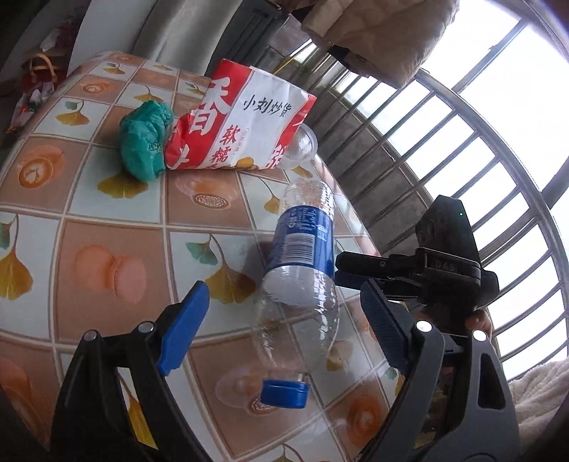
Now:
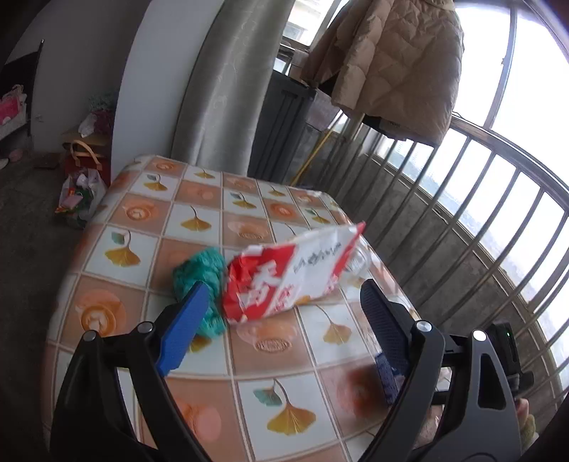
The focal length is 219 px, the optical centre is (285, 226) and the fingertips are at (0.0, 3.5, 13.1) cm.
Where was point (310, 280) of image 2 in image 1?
[257, 135]
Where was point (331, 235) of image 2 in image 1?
[284, 87]
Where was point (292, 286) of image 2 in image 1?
[239, 130]
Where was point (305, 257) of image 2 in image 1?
[257, 98]
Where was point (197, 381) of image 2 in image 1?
[124, 227]
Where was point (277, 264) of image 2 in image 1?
[231, 85]
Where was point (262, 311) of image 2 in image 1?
[206, 149]
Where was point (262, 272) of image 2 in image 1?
[215, 88]
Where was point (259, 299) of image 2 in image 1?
[204, 125]
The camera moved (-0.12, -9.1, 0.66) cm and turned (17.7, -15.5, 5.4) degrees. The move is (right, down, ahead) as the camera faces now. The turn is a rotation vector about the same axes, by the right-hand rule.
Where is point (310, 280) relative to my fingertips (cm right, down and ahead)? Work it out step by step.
Same point in image 1: (257, 135)
Lens distortion: too large to triangulate
Depth by eye ~ 25.2 cm
Right of the camera ~ 3.0 cm
Down from the camera ~ 6.4 cm
Offset = (right, down, depth) - fingertips = (3.0, 6.4, 25.2) - (0.0, 3.5, 13.1) = (3.0, 2.9, 12.1) cm
Between the fingers? no
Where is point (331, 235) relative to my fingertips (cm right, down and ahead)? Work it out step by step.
Same point in image 1: (284, 87)
Lens distortion: too large to triangulate
Depth by eye ~ 22.0 cm
Right of the camera ~ 4.8 cm
Down from the camera ~ 1.0 cm
Offset = (right, down, depth) - fingertips = (4.8, 1.0, 22.0) - (0.0, 3.5, 13.1) = (4.8, -2.5, 8.9) cm
Between the fingers? no
